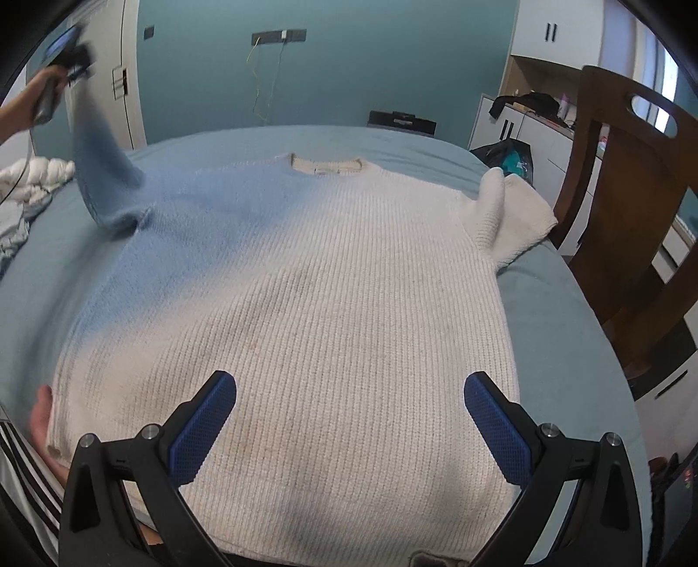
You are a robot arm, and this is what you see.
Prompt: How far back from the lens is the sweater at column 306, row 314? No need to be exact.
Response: It's about 10 inches away.

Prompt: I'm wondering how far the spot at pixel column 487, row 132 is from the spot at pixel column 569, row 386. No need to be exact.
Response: Approximately 64 inches.

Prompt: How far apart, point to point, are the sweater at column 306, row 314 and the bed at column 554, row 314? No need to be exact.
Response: Approximately 14 inches.

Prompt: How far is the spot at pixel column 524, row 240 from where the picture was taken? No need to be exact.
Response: Roughly 16 inches.

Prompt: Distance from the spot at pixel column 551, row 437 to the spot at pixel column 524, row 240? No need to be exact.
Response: About 17 inches.

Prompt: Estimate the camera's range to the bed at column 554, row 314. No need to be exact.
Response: 12 inches.

